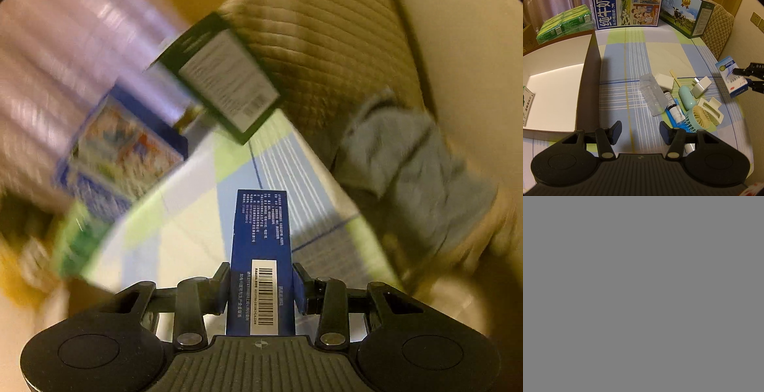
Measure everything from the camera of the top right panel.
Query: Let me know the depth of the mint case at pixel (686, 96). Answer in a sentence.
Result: The mint case at pixel (686, 96) sits 25.6 cm from the camera.
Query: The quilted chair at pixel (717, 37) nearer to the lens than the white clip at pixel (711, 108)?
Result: no
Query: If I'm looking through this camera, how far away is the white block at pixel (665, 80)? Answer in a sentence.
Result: In this image, the depth of the white block at pixel (665, 80) is roughly 28.1 cm.
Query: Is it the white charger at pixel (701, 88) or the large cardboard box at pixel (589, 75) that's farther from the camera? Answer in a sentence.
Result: Of the two, the white charger at pixel (701, 88) and the large cardboard box at pixel (589, 75), the farther is the white charger.
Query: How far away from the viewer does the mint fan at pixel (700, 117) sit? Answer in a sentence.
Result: The mint fan at pixel (700, 117) lies at roughly 21.3 cm from the camera.
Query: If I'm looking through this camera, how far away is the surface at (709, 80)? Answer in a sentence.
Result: The camera sees the surface at (709, 80) at a depth of 26.6 cm.
